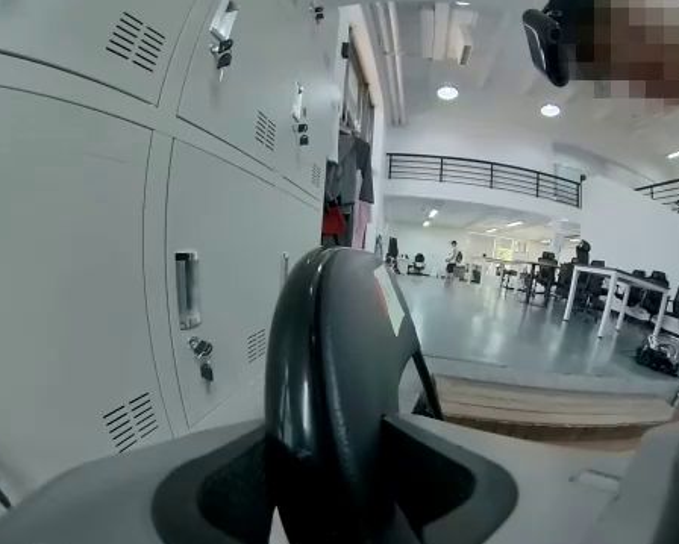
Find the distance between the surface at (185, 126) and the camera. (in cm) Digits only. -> 23.5
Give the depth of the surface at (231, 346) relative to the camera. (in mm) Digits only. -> 357
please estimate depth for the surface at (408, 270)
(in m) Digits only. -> 6.185
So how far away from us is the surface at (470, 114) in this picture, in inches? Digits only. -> 238.1
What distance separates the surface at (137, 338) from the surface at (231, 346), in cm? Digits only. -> 17.9
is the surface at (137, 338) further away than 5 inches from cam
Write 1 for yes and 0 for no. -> 1
